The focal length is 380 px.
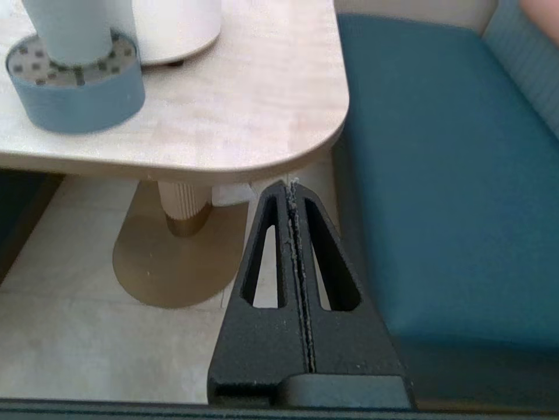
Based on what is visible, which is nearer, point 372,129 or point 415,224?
point 415,224

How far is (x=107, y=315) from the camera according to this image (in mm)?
990

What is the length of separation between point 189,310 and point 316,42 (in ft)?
2.561

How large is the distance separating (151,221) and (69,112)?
91.4 centimetres

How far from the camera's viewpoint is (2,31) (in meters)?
0.464

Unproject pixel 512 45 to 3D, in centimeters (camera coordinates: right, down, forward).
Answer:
(71.2, -50.3, 119.3)

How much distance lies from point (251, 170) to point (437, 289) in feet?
1.462

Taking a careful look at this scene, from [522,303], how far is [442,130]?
45.7 cm

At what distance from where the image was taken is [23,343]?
2.992 ft

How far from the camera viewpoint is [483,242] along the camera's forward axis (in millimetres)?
714

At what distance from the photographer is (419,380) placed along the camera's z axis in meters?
0.732

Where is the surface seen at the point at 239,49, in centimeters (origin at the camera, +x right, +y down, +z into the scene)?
(-5.3, -20.9, 48.7)

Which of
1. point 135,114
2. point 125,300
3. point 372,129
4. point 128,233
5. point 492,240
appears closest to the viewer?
point 135,114

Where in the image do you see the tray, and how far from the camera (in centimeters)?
[75, 87], 31.7 centimeters

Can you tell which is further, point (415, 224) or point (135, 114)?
point (415, 224)

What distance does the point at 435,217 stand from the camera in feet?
2.438

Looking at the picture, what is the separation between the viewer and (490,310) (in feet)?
2.048

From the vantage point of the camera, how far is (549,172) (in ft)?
2.862
